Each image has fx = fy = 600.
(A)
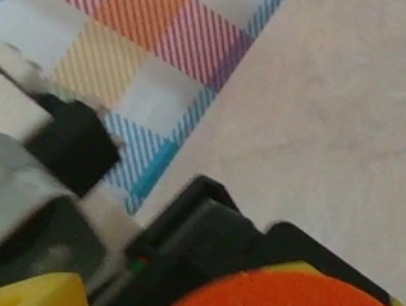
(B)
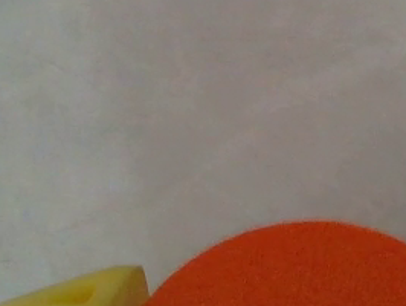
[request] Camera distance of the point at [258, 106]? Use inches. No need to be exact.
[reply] 9 inches
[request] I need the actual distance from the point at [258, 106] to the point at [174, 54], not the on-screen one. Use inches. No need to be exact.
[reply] 2 inches
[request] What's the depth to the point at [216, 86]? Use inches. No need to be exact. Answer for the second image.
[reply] 9 inches
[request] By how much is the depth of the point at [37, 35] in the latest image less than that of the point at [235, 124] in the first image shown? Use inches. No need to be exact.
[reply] 16 inches
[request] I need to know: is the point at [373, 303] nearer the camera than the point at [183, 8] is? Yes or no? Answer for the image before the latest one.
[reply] yes
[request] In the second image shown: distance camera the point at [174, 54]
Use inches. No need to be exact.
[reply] 10 inches
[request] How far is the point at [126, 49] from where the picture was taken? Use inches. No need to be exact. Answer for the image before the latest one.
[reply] 29 inches
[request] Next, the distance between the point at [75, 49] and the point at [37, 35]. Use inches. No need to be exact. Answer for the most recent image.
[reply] 1 inch
